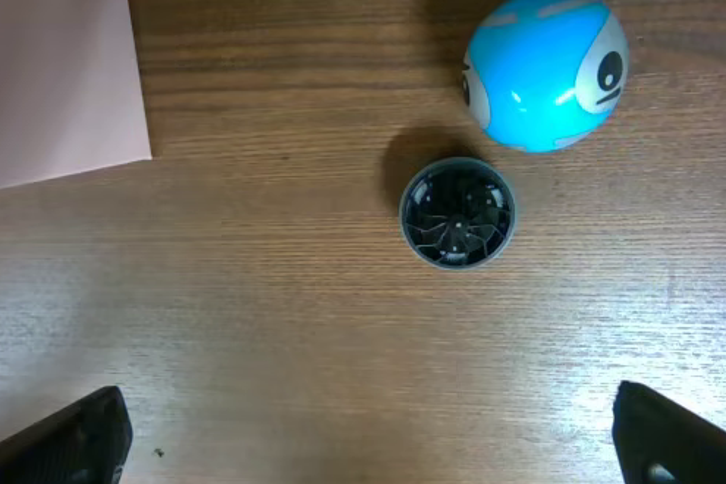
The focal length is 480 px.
Say whether the arm needs to shift left or right to align with the blue ball at pixel (546,62).
right
How much reach is still needed along the approach axis to get level with the blue ball at pixel (546,62)? I need it in centimetres.
10.2 cm
